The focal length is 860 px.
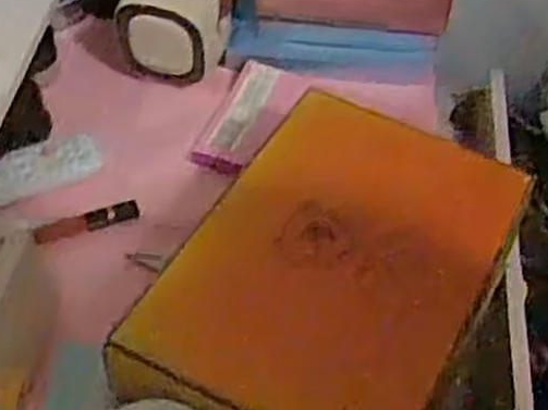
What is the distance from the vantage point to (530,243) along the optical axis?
33.14 inches

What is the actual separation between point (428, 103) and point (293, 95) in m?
0.159

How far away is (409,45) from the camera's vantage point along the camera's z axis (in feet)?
2.841

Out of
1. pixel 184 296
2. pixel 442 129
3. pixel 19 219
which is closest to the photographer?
pixel 184 296

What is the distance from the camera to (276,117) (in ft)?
2.651

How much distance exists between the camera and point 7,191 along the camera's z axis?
733 mm

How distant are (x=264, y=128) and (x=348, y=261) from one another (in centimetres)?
20.9

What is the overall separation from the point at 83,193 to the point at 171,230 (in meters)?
0.081

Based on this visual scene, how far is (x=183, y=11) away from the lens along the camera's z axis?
0.801 m

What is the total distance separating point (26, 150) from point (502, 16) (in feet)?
1.581

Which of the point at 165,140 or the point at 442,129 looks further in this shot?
the point at 442,129

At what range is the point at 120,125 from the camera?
80.1 cm

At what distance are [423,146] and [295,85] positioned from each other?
0.196 m

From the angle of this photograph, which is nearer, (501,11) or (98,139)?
(98,139)

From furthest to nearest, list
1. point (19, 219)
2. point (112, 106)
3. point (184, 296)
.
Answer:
point (112, 106)
point (19, 219)
point (184, 296)

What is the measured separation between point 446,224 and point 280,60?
11.42 inches

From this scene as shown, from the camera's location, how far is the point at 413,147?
2.219ft

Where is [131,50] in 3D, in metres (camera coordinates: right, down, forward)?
(-0.132, -0.144, 0.807)

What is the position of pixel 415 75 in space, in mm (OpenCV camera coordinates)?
(146, -134, 879)

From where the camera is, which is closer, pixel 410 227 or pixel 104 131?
pixel 410 227

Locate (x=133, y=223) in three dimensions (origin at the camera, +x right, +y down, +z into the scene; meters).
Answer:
(-0.118, 0.016, 0.728)

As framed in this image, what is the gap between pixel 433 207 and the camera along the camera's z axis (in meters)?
0.649

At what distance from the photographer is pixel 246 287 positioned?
62.0 cm
